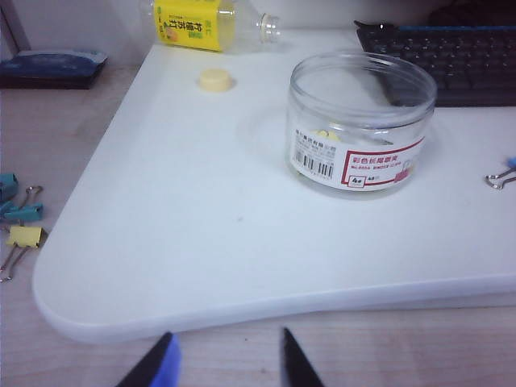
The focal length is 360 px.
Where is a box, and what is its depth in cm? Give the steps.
Pixel: (360, 121)
Edge pixels: (287, 112), (426, 131)
Span in pixels = sqrt((426 - 287)^2 + (131 - 112)^2) = 140 px
Actual span: about 9.0 cm
Distance from the camera = focal length * actual span / span in pixels = 360 * 9.0 / 140 = 23.1 cm
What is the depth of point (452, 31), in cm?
41.4
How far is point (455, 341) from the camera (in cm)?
21.9
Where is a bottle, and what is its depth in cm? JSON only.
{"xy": [208, 20], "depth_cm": 42.3}
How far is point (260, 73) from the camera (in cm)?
40.7
